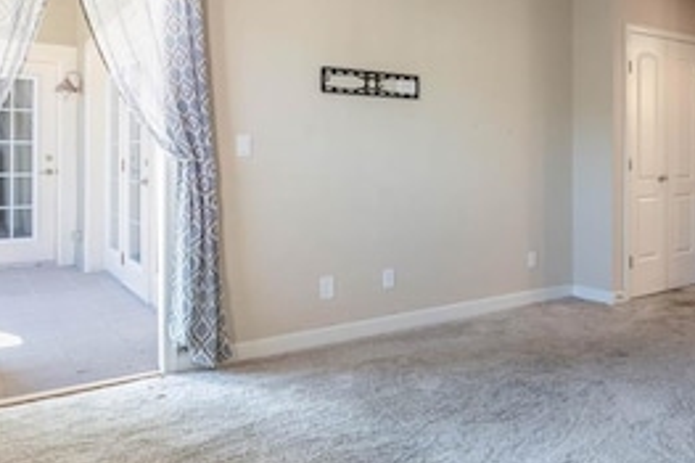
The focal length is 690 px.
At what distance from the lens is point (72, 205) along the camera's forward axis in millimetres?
7731

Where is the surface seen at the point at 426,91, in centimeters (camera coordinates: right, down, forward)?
(56, -96, 463)

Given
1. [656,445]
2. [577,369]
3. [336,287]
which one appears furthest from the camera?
[336,287]

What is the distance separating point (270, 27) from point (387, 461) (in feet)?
8.18

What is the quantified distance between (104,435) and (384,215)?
201cm

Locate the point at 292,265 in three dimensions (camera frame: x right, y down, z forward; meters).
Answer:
(-0.28, 0.18, 4.28)

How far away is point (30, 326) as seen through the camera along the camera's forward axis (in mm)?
5193

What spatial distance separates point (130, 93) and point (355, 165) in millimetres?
1336

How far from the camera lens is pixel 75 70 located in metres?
7.65

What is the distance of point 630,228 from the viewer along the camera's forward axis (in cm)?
519

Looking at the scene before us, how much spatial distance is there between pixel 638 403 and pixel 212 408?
1.96m

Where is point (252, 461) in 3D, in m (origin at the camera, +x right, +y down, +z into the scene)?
(-0.32, 0.85, 2.87)

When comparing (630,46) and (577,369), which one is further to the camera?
(630,46)

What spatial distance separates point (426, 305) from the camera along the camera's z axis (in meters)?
4.78

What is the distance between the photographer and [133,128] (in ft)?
19.2

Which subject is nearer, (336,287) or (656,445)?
(656,445)

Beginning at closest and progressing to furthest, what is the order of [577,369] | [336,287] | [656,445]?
[656,445], [577,369], [336,287]

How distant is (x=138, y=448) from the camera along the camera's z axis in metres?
3.10

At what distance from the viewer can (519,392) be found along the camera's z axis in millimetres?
3378

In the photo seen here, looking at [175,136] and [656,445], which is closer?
[656,445]

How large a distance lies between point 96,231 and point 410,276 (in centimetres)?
382

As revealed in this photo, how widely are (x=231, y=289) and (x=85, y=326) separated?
1.49 m

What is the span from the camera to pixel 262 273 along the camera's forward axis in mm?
4196
